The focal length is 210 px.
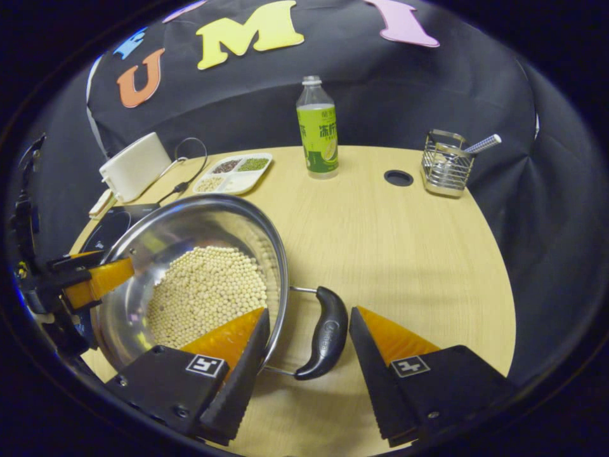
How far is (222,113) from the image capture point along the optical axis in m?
0.528

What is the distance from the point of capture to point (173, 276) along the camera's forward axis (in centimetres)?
23.2

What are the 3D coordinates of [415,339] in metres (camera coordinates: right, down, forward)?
(0.062, 0.070, 0.085)

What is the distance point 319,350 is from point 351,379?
78 millimetres

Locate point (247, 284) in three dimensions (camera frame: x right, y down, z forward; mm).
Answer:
(-64, 71, 215)

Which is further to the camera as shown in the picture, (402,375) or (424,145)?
(424,145)

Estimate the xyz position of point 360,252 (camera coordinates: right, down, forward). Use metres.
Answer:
(0.068, 0.033, 0.237)

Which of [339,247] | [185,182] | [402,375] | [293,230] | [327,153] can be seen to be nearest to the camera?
[402,375]

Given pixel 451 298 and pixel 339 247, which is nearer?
pixel 451 298

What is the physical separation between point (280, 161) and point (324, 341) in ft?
1.444

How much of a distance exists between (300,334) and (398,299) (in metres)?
0.107

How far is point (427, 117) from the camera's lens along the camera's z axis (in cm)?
41.6

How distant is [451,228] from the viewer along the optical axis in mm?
236

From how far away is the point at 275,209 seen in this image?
332 mm

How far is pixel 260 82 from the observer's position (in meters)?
0.441

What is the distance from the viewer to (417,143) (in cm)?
49.4

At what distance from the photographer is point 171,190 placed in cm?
45.1

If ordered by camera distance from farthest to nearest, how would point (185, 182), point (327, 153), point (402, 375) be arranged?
point (185, 182)
point (327, 153)
point (402, 375)

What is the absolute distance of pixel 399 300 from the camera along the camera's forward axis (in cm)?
18.2

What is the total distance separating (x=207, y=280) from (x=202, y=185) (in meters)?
0.283

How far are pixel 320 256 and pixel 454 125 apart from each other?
58.1 cm

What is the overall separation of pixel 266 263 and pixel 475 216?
0.322 metres
